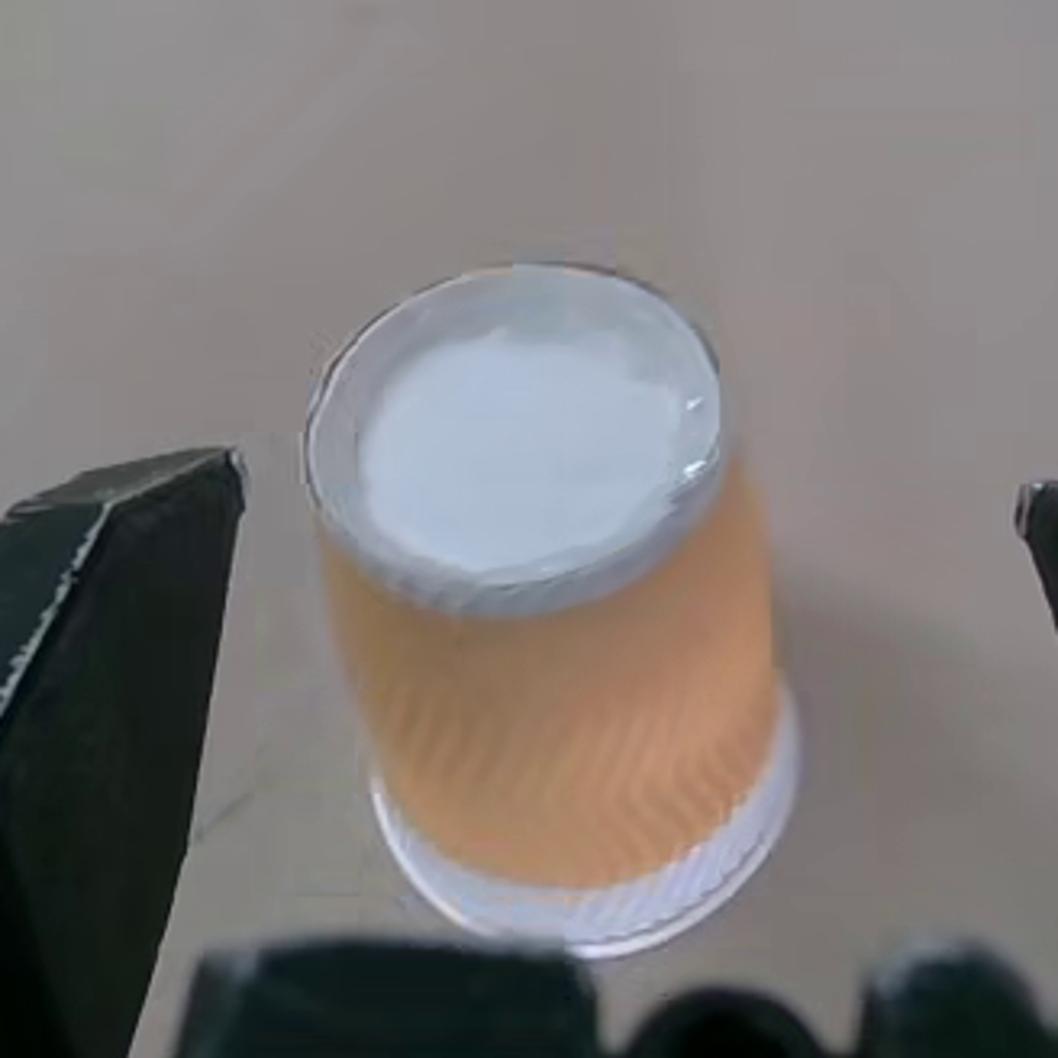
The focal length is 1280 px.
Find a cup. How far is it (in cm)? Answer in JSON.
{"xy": [546, 575], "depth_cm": 14.9}
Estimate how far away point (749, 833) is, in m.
0.20
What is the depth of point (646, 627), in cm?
16.0
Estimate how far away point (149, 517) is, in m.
0.08
